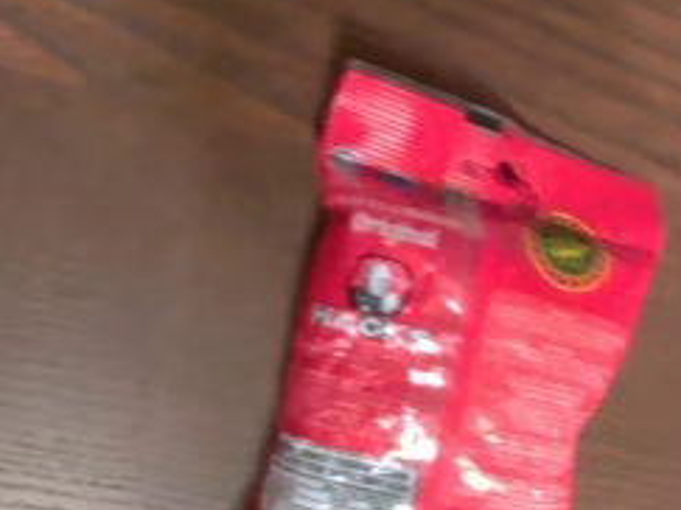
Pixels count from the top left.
- What distance is the spot at 629,273 from the camera at? In meters, please.
- 0.274 m
- Find the distance between the spot at 256,163 and the camera. In meters, please.
- 0.280 m
- distance the spot at 236,203 and the spot at 542,113
In meters, please.
- 0.102 m
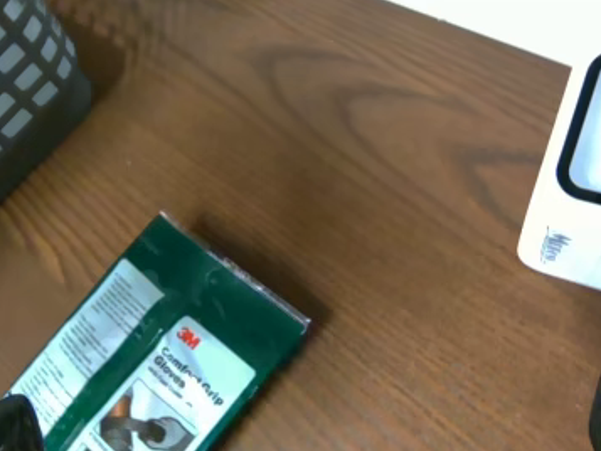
- What distance is the spot at 578,441 from the camera at? In meters, please.
- 0.297 m
- Find the distance between the spot at 531,229 and the camera. In meters, please.
- 0.311 m
- distance the spot at 483,184 and the spot at 578,441
In meters, please.
- 0.170 m
